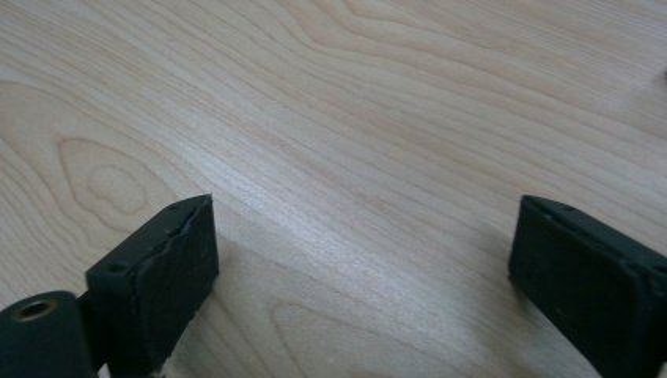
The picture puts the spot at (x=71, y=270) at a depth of 10 centimetres.
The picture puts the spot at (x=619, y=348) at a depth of 6 centimetres.
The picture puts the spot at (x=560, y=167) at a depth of 11 centimetres.
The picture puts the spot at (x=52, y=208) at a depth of 11 centimetres.
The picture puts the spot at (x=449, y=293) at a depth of 10 centimetres.
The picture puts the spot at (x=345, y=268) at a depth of 10 centimetres.
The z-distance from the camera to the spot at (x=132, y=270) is 6 centimetres.
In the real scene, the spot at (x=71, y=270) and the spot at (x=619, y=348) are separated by 13 centimetres, point to point.
